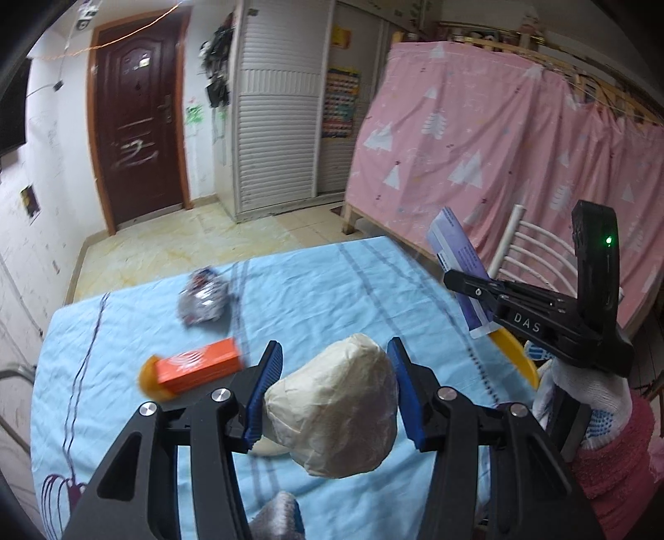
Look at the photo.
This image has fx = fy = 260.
### Is the camera closer to the blue tablecloth @ <311, 291> than to the crumpled paper ball @ <335, 405>?
no

### Measure how far the blue tablecloth @ <311, 291> and point <219, 131> are from each other. Tell me briefly.
About 197.6 cm apart.

### Please report the distance between the lens and the orange box @ <199, 363>. Tell me briefly.
Maybe 19.1 cm.

### How far is the orange box @ <199, 363> located from the crumpled paper ball @ <335, 405>? Tell me briefly.
Around 16.8 cm, point to point.

### What is the true 3D distance from point <191, 227> to point <273, 377>? Tell me briefly.
217.1 cm or so.

### Which one's nearer, point <270, 424> or point <273, 377>? Answer in a sentence.
I'd say point <270, 424>.

### Need to know if point <219, 131> is further from the camera than point <191, 227>.
no

